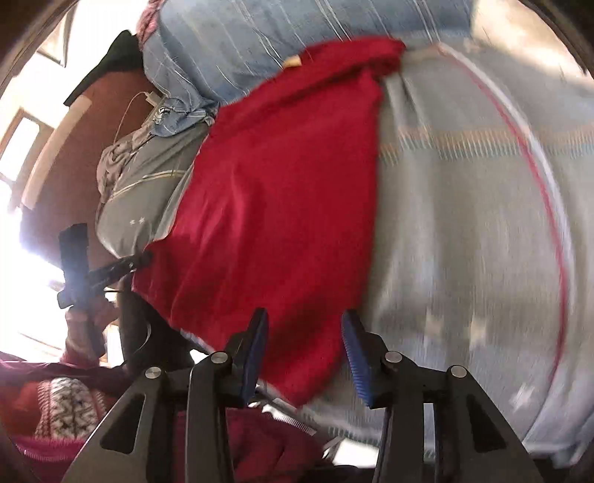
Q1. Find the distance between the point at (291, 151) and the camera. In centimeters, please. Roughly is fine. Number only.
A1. 21

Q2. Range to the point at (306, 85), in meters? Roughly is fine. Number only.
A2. 0.24

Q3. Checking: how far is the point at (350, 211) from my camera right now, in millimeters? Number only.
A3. 155

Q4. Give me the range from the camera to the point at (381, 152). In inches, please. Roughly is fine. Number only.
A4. 6

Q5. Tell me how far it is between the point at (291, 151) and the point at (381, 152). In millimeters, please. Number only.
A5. 90

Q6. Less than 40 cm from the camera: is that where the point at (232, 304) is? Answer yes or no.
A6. yes

